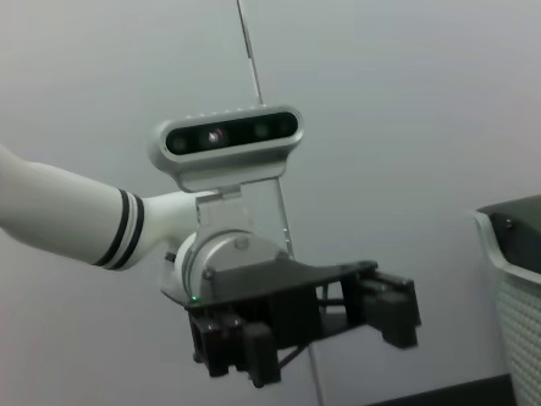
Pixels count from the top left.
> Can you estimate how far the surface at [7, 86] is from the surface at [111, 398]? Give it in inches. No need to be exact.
13 inches
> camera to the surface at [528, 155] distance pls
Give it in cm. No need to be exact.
78 centimetres
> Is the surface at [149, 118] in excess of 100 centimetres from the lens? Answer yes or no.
no
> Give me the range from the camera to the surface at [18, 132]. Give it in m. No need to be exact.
0.72 metres
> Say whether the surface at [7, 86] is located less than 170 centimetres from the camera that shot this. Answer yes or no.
yes
